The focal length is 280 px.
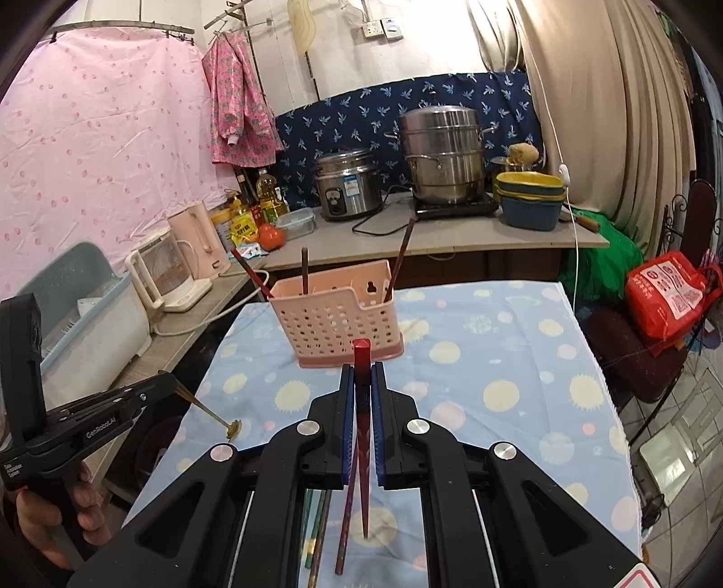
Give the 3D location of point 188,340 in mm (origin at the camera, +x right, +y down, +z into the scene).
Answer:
(-387, 81, 529)

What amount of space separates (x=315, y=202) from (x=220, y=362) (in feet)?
3.435

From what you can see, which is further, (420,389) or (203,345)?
(203,345)

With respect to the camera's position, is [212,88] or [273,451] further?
[212,88]

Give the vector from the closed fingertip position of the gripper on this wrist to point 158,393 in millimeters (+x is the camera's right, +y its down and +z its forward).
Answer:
(-162, 34, 40)

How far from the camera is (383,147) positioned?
3.598ft

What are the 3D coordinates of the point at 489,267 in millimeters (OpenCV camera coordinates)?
(406, -119, 837)

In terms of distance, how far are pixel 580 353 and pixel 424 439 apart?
438mm

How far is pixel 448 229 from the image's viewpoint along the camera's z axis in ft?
2.584

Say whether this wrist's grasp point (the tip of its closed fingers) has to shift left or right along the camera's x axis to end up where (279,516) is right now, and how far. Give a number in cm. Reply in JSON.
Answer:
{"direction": "left", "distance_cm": 1.9}

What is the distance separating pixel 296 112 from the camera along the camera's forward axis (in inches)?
40.96

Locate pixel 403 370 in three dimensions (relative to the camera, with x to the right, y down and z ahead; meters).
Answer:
(0.063, 0.103, 0.425)

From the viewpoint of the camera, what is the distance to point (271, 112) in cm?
101.5

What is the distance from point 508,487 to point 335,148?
1.324m

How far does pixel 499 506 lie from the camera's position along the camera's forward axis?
0.168 feet

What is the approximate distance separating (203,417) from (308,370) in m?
0.219

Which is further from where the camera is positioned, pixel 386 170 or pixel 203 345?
pixel 386 170

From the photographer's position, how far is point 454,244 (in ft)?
2.300

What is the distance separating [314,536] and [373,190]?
1.045 metres

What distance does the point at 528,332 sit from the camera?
1.376 feet

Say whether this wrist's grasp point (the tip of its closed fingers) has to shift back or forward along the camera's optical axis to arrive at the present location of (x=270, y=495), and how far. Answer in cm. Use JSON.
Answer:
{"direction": "back", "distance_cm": 7.7}

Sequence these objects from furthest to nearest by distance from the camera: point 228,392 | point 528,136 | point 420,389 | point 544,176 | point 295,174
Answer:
point 295,174 → point 528,136 → point 544,176 → point 228,392 → point 420,389

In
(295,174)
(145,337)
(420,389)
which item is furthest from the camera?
(295,174)

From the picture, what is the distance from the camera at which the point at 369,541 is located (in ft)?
0.723

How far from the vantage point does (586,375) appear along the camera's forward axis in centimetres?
31.3

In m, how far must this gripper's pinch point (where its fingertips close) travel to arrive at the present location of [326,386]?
0.323

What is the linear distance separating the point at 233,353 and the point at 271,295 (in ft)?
0.779
